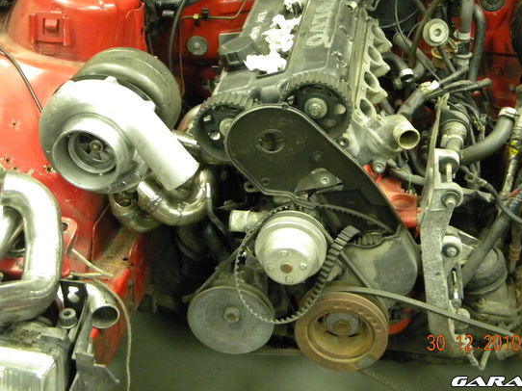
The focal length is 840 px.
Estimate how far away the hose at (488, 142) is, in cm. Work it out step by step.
Opposite edges: (461, 164), (511, 113)
Actual size ~ 12.5 cm
Size in pixels = sqrt((511 - 461)**2 + (164 - 113)**2) = 71 px
Depth = focal length * actual size / size in pixels = 840 * 12.5 / 71 = 147.9 cm
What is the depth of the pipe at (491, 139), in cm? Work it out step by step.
Opposite edges: (515, 109), (462, 164)
Actual size ~ 13.3 cm
Size in pixels = sqrt((515 - 462)**2 + (164 - 109)**2) = 76 px
Depth = focal length * actual size / size in pixels = 840 * 13.3 / 76 = 147.0 cm
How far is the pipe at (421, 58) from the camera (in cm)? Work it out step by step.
Opposite edges: (396, 32), (423, 75)
Actual size ~ 10.0 cm
Size in pixels = sqrt((423 - 396)**2 + (75 - 32)**2) = 51 px
Depth = focal length * actual size / size in pixels = 840 * 10.0 / 51 = 164.7 cm
